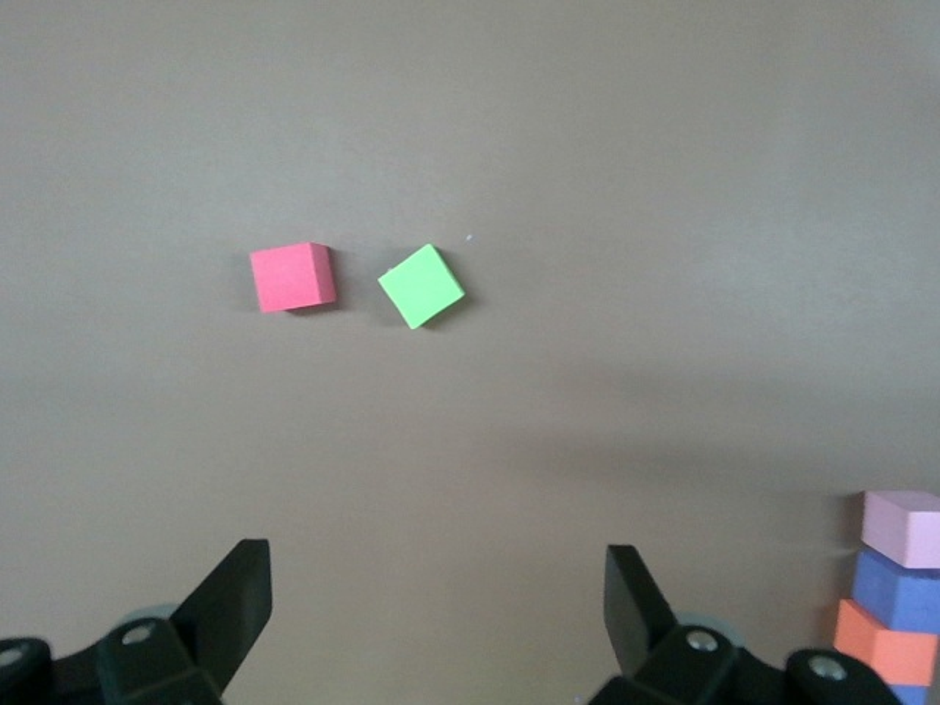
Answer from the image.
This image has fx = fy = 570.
To centre the purple block located at column 902, row 520 in the next shot, should the wrist yaw right or left?

Right

Claim one: the green cube located at column 422, row 287 sits left of the purple block located at column 902, row 520. Claim two: the green cube located at column 422, row 287 sits right of the purple block located at column 902, row 520. Which claim is true, the second claim or the first claim?

The first claim

